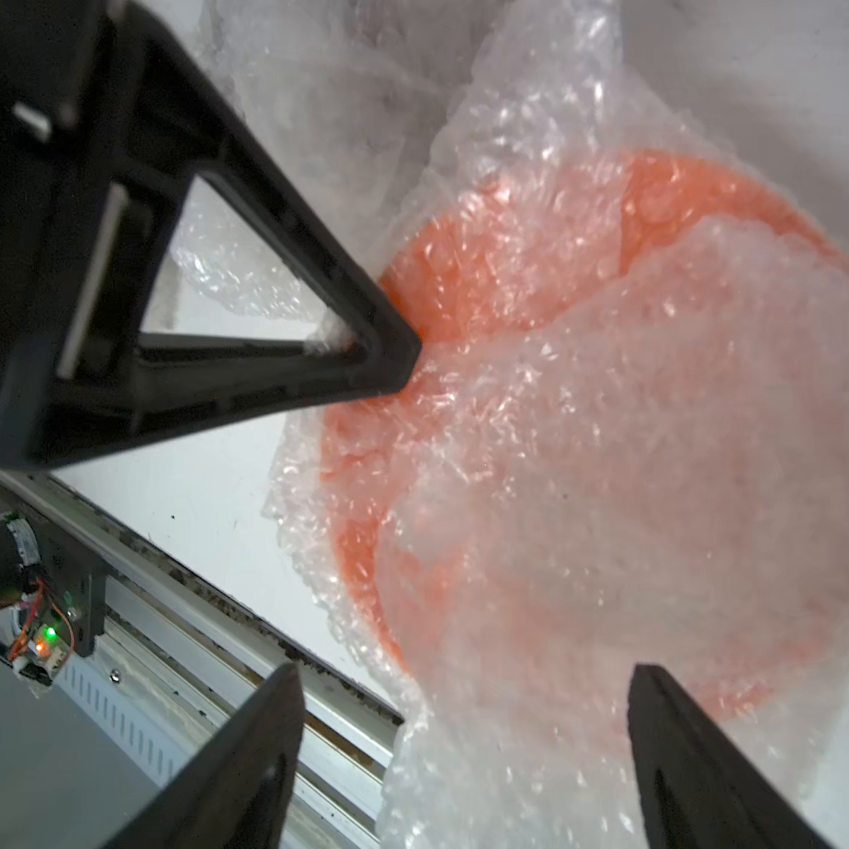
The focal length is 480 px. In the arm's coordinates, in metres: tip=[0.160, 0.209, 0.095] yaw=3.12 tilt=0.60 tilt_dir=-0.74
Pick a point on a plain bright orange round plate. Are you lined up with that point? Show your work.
Plain bright orange round plate: at (513, 242)
Going straight down, the gripper lands at: (525, 613)
Gap right in the image ≈ -0.002 m
Gap up in the image ≈ 0.090 m
Image right, in the arm's axes = (cos(yaw), sin(yaw)) = (cos(3.12), sin(3.12)) = (-1.000, 0.022)
Image up, in the arm's axes = (-sin(yaw), cos(yaw)) = (-0.022, -1.000)
Move = gap right · image right + gap up · image up = -0.002 · (-1.000, 0.022) + 0.090 · (-0.022, -1.000) = (0.000, -0.090) m
New position = tip + move = (0.160, 0.209) + (0.000, -0.090) = (0.160, 0.119) m
Length of the move = √(0.000² + (-0.090)²) = 0.090 m
Lined up (within 0.02 m)? 0.090 ≥ 0.02, so no
